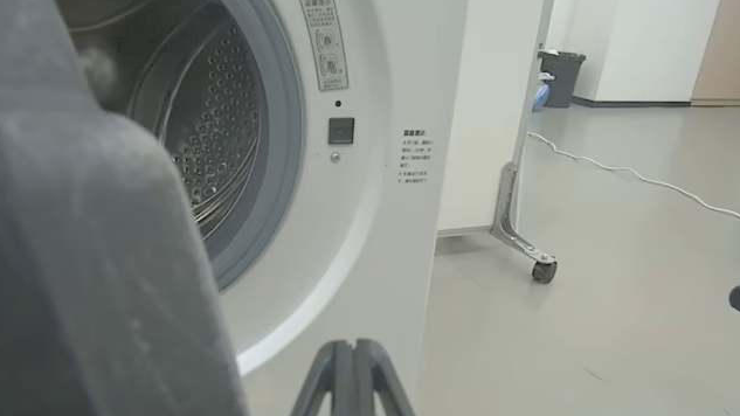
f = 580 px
nearer item, the surface at (562, 327) vs the surface at (445, 62): the surface at (445, 62)
camera range to the surface at (626, 240): 1.533 m
the surface at (398, 70) depth: 0.451 m
the surface at (251, 296) depth: 0.494 m
depth at the surface at (538, 163): 2.170 m
